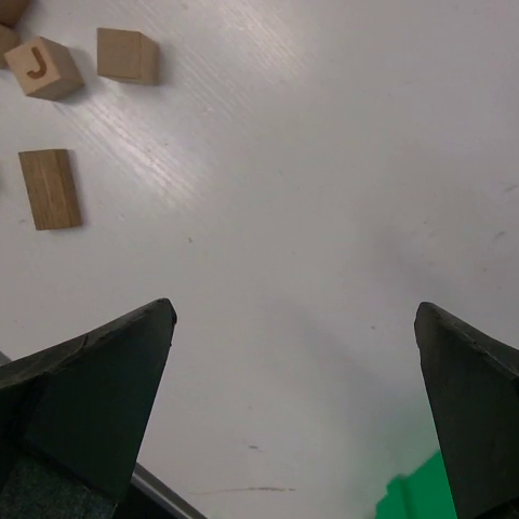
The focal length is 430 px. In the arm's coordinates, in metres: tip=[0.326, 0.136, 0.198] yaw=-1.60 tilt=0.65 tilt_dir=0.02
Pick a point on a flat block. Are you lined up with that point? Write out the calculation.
Flat block: at (49, 189)
Spot straight below the gripper: (312, 226)
Error right in the image ≈ -0.198 m
Error up in the image ≈ 0.030 m
Image right, in the arm's axes = (cos(yaw), sin(yaw)) = (cos(-1.60), sin(-1.60)) = (-0.029, -1.000)
Image up, in the arm's axes = (-sin(yaw), cos(yaw)) = (1.000, -0.029)
Move = error right · image right + error up · image up = -0.198 · (-0.029, -1.000) + 0.030 · (1.000, -0.029) = (0.036, 0.197) m
Target = tip + move = (0.326, 0.136) + (0.036, 0.197) = (0.362, 0.333) m
Length of the move = √(0.036² + 0.197²) = 0.200 m
Lined up (within 0.02 m)? 0.200 ≥ 0.02, so no
